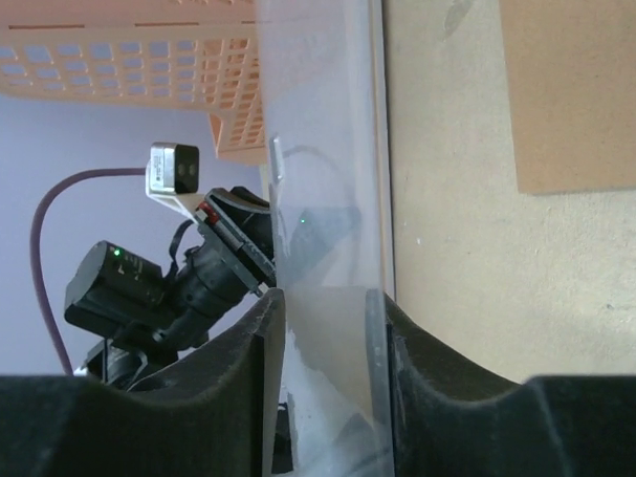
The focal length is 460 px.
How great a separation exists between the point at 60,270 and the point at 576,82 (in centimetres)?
75.2

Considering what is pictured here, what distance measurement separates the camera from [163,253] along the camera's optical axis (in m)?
0.77

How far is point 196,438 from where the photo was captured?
0.06m

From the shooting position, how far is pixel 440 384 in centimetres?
7.1

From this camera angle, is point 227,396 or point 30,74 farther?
point 30,74

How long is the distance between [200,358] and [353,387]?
5.2cm

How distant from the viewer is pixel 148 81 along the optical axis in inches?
15.14

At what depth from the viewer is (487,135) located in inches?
9.67

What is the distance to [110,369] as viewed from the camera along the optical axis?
40.3cm

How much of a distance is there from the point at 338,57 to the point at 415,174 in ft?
0.68

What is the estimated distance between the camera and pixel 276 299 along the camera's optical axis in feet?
0.43

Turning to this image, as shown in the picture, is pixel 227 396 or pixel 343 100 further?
pixel 343 100

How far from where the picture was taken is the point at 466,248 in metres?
0.28

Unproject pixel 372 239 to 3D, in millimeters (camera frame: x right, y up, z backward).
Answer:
(15, 0, -125)

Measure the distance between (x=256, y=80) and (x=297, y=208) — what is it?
1.056 feet

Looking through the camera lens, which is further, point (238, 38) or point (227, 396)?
point (238, 38)

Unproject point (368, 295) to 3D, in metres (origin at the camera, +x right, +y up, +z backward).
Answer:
(0.014, -0.015, -0.123)
